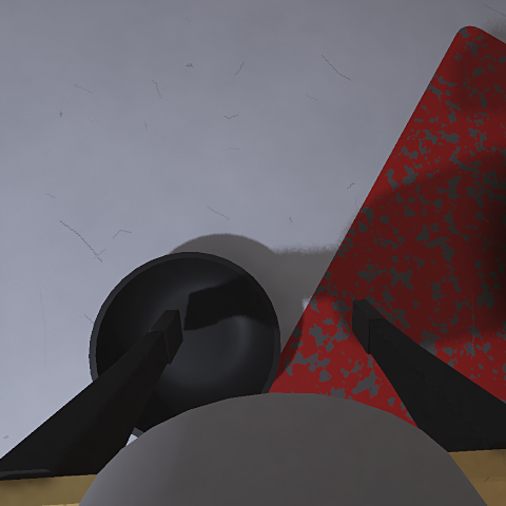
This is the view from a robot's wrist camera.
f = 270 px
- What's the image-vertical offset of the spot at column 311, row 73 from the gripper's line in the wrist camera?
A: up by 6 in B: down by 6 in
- A: up by 6 in
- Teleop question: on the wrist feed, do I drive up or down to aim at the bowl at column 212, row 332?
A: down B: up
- A: down
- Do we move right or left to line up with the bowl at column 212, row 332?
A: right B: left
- B: left
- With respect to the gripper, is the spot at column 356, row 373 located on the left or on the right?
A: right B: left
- A: right
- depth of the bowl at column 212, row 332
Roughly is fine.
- 6 in
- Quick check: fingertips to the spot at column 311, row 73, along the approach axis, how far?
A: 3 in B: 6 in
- A: 3 in
